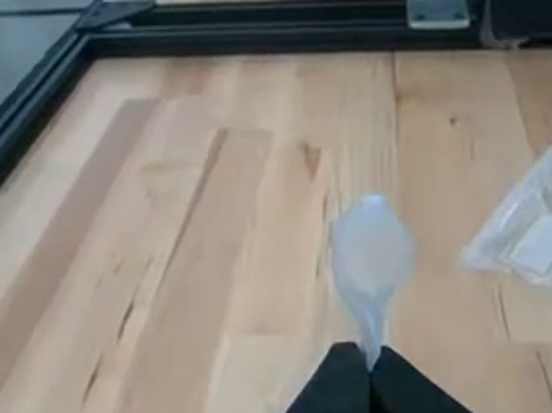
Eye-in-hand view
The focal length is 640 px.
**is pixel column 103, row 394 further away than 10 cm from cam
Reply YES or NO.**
YES.

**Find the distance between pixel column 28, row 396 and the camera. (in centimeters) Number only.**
30.7

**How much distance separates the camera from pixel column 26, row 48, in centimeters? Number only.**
249.1

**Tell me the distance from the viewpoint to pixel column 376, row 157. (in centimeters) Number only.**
43.6

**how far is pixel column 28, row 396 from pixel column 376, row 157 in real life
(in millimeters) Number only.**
259

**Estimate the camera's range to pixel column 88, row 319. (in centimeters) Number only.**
34.4

